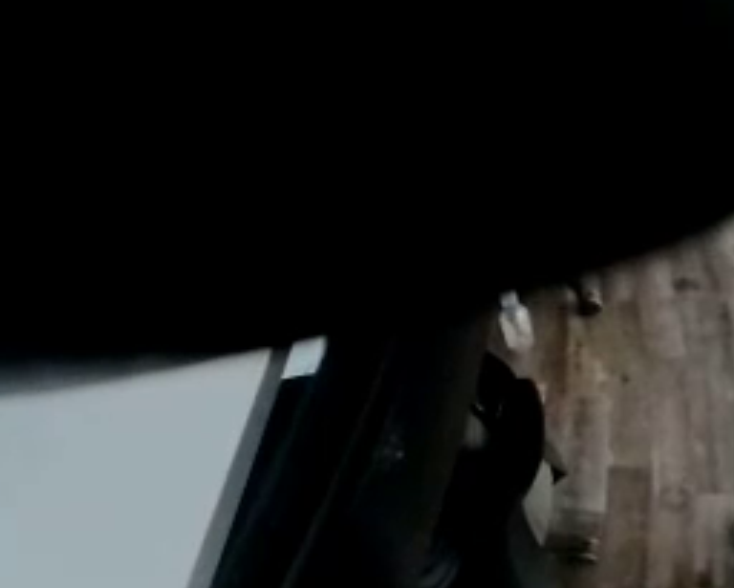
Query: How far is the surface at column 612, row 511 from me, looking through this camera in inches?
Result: It's roughly 34.1 inches from the lens.
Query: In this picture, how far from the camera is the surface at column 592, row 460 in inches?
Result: Its depth is about 37.9 inches.
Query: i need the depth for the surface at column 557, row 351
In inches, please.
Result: Looks like 47.1 inches.
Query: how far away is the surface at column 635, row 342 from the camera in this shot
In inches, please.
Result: Looks like 44.1 inches.
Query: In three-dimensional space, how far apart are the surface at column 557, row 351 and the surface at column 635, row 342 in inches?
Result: approx 8.0 inches
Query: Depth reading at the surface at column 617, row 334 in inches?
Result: Close to 45.5 inches.
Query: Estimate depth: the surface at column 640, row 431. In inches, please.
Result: About 38.0 inches from the camera.
